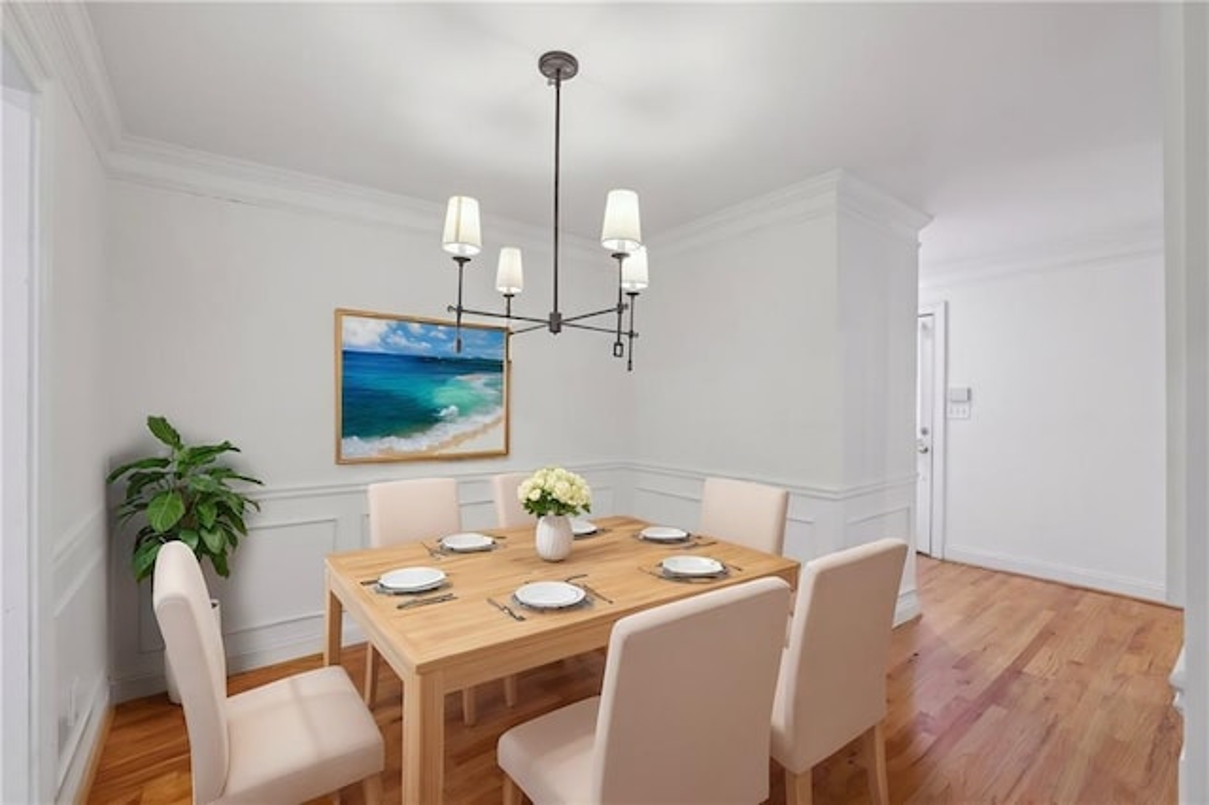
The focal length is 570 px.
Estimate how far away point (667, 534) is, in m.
2.483
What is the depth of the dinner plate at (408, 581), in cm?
183.7
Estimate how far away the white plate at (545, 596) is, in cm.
172.8
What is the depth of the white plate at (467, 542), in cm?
230.5
